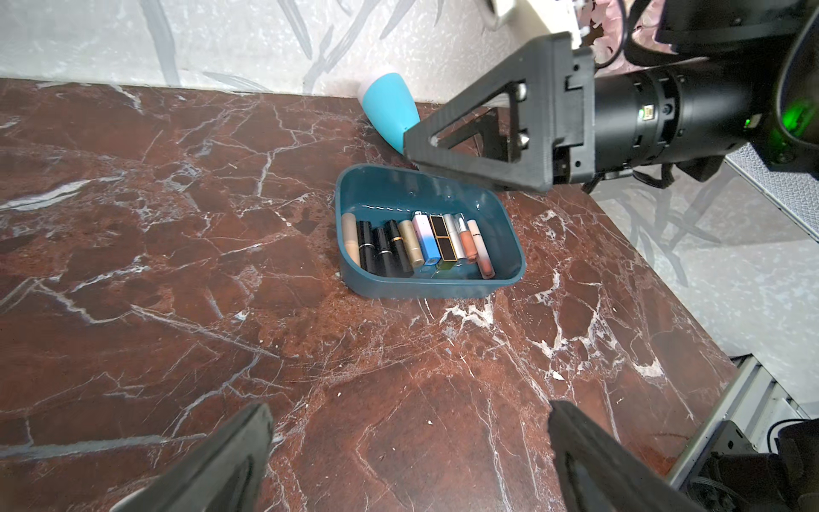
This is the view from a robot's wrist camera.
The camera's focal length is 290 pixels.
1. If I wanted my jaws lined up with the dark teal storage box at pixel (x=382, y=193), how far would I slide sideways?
36 millimeters left
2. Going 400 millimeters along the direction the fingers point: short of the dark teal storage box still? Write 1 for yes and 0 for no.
0
